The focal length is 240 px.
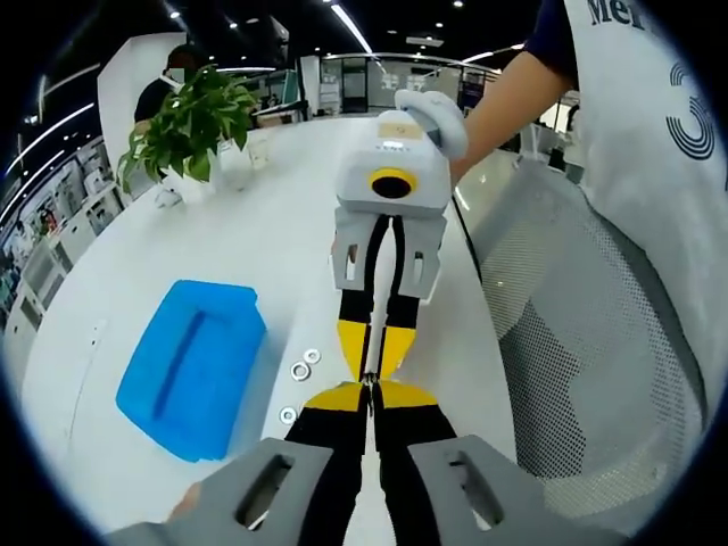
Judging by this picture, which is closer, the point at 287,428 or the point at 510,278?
the point at 287,428

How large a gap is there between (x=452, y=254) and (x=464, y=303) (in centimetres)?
8.8

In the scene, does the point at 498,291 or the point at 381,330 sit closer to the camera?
the point at 381,330

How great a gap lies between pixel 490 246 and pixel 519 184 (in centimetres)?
10.0

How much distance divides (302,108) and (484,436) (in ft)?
6.26

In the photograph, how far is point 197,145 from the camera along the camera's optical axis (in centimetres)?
36.9

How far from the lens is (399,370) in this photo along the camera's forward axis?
0.21m

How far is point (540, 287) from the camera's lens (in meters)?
0.23

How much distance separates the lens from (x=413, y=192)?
5.30 inches

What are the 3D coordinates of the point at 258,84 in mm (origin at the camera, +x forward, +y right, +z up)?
(4292, -2838, 4932)

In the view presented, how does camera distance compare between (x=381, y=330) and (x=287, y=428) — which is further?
(x=381, y=330)

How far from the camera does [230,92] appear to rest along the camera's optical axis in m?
0.36

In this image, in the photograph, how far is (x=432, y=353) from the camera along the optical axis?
217 millimetres

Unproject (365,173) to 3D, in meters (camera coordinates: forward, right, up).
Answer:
(0.124, -0.001, 0.055)

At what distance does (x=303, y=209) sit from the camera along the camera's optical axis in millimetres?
420

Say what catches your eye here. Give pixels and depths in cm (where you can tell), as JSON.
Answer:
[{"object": "potted plant", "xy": [195, 120], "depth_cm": 31.7}, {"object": "tweezers", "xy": [372, 364]}]

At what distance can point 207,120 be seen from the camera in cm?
35.4

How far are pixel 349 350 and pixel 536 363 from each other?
215 millimetres
